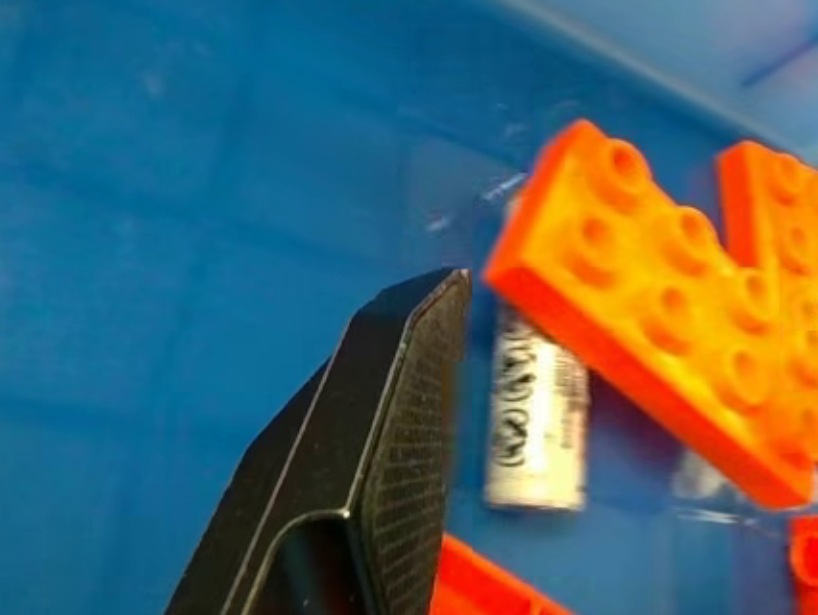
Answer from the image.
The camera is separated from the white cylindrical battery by twelve centimetres.
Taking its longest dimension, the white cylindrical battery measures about three centimetres.
